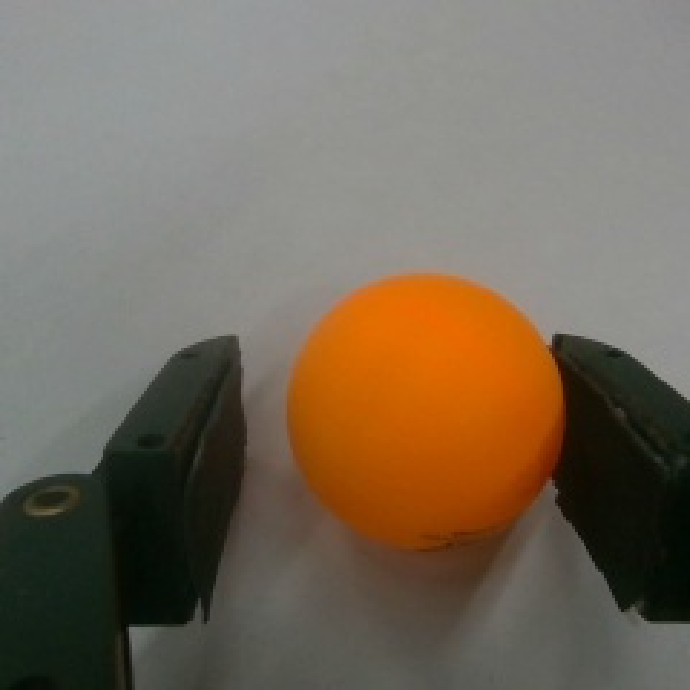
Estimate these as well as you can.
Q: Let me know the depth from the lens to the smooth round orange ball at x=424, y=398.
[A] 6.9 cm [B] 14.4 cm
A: A
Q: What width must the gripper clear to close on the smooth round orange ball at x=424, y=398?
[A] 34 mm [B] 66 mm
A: A
